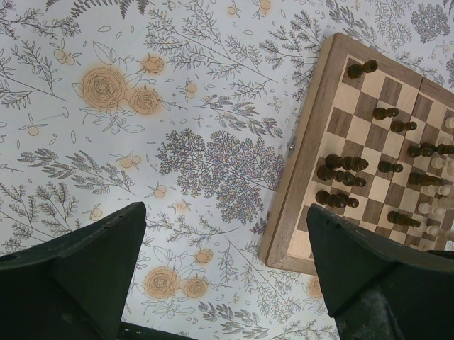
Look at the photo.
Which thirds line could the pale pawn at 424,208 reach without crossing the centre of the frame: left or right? right
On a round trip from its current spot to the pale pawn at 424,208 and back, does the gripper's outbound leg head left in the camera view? no
